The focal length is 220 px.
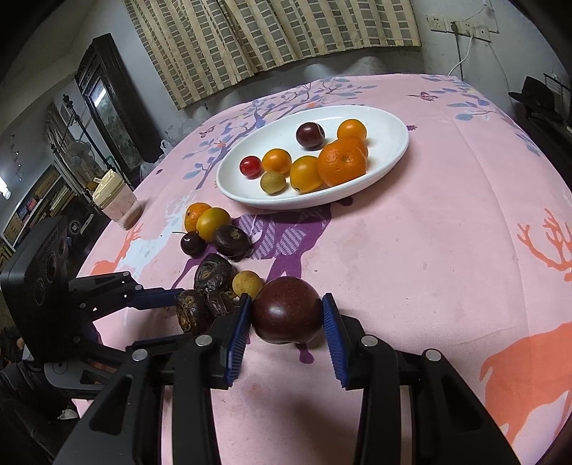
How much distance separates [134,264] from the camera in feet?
0.93

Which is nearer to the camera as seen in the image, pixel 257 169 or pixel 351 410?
pixel 351 410

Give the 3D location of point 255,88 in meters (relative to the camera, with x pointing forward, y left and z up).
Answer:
(0.991, 0.177, 0.856)

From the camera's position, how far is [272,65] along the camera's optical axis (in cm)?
74.9

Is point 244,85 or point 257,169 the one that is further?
point 244,85

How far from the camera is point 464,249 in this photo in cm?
12.8

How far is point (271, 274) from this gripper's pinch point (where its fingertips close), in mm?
60

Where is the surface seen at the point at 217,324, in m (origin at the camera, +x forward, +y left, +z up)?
(0.090, 0.031, -0.036)

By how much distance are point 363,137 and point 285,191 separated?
122 mm

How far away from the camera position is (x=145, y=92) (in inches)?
42.84

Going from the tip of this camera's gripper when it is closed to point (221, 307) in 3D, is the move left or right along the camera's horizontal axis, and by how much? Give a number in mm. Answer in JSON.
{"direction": "left", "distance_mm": 47}

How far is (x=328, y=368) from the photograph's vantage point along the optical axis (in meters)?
0.12

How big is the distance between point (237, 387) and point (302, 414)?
50 mm

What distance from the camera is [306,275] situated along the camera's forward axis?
0.17m

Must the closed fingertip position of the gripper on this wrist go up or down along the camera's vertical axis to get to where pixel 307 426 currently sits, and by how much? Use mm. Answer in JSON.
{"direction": "down", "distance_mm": 72}

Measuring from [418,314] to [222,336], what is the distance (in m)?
0.12

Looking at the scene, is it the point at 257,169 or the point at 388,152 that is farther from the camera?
the point at 257,169

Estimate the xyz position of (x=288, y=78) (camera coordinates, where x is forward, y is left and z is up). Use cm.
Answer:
(90.3, -0.5, 85.2)

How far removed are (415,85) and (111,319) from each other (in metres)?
0.77

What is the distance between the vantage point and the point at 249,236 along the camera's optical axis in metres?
0.23

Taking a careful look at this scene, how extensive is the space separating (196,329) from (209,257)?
0.230 feet

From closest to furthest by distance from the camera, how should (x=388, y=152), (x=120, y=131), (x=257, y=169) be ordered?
1. (x=388, y=152)
2. (x=257, y=169)
3. (x=120, y=131)

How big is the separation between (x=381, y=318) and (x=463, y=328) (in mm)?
58

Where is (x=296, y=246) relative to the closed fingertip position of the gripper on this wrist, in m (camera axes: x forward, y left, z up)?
(0.064, -0.007, 0.034)

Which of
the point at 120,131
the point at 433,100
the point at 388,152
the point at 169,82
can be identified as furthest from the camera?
the point at 120,131

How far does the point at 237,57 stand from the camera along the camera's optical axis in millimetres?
706

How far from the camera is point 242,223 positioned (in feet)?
0.80
